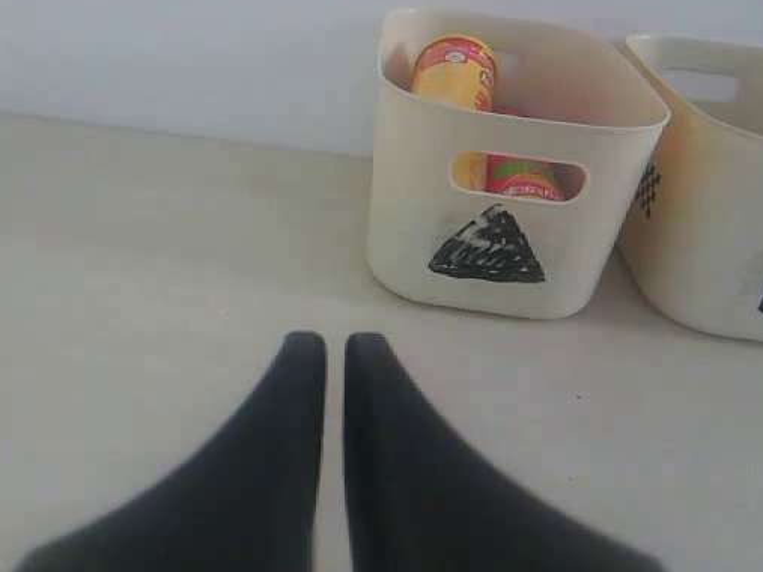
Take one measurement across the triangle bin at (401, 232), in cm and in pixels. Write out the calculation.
Physical size ≈ 15.3 cm
Opposite edges: (374, 149), (637, 184)
Apparent size = √((637 − 374)² + (184 − 149)²) = 265 px
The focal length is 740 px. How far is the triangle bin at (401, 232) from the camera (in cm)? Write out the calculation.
Distance from the camera = focal length × physical size / apparent size = 740 × 15.3 / 265 = 42.7 cm
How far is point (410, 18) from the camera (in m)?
0.594
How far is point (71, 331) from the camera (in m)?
0.420
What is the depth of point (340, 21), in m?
0.626
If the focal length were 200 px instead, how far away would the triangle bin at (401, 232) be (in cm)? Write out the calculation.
Distance from the camera = focal length × physical size / apparent size = 200 × 15.3 / 265 = 11.5 cm
